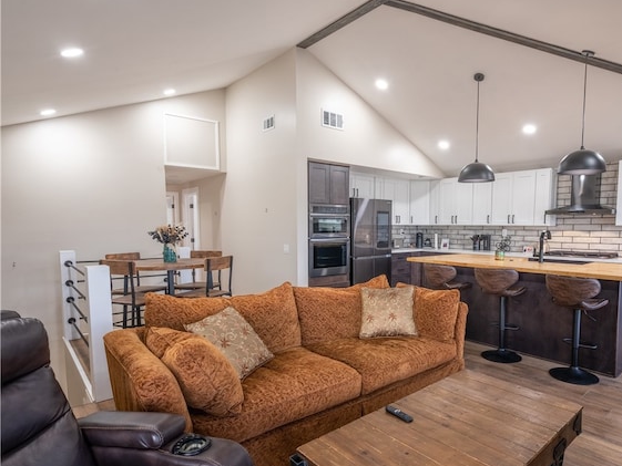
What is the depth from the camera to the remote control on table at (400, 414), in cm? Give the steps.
Edges: (385, 406), (412, 421)
Physical size across the line of sight ≈ 15.0 cm
Size in the image = √((412 − 385)² + (421 − 406)²) = 31 px
Focal length ≈ 390 px
Depth = focal length × physical size ÷ size in the image = 390 × 15.0 ÷ 31 = 188.7 cm
